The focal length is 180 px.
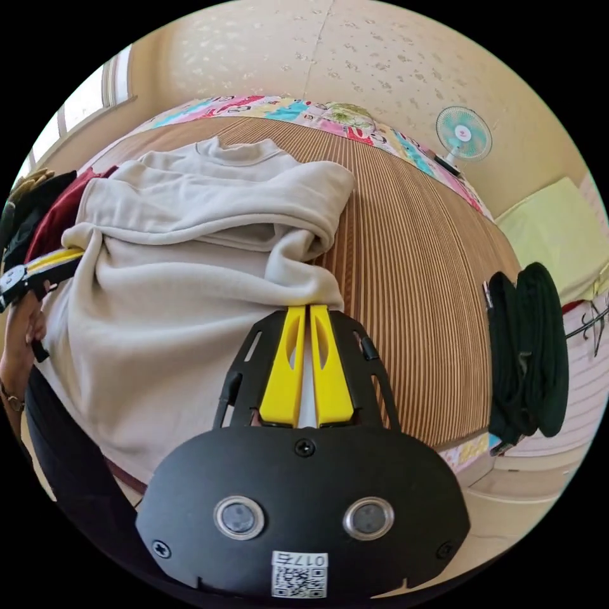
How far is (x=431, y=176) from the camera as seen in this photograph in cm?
56.3

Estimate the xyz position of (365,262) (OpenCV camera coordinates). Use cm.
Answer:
(10.2, -8.0, 27.3)

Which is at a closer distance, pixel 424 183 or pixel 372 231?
pixel 372 231

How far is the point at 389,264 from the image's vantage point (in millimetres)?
283

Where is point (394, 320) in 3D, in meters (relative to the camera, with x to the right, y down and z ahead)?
(0.132, 0.012, 0.236)

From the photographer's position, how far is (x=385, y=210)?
0.35 m

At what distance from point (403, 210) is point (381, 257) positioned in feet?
0.69

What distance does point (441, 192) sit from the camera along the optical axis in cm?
51.1

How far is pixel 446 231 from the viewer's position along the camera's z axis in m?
0.39

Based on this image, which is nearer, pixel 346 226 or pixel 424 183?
pixel 346 226

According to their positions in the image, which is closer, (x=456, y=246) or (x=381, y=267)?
(x=381, y=267)

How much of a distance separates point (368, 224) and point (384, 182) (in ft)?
0.82

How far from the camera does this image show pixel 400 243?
0.31 metres

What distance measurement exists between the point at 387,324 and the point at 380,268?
99mm

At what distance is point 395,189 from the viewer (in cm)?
39.9

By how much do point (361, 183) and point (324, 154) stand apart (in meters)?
0.16

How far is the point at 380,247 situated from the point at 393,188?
0.29 m

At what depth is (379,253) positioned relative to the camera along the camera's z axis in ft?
0.94

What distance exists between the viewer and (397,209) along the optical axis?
36.0 cm

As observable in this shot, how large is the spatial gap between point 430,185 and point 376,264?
638 mm

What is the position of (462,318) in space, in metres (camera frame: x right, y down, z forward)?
(0.333, 0.013, 0.284)
